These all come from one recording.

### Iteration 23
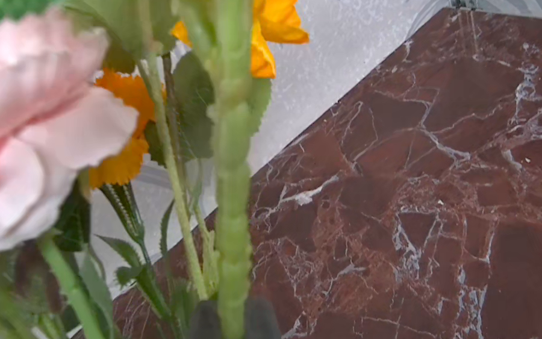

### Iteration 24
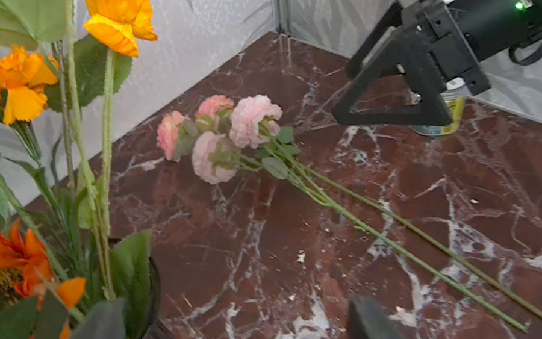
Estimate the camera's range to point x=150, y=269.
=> 0.301 m
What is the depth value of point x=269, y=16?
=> 0.939 m
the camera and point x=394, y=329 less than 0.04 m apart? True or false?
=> false
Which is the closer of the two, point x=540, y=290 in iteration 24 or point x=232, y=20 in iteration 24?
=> point x=540, y=290 in iteration 24
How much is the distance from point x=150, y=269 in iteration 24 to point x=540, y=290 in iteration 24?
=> 0.435 m
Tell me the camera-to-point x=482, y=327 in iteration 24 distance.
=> 0.483 m
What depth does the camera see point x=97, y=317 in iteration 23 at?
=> 0.129 m
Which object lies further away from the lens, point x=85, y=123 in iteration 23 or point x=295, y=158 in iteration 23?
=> point x=295, y=158 in iteration 23
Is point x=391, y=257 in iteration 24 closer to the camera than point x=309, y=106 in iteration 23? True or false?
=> true
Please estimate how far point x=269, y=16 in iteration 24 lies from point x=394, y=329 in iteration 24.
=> 0.931 m
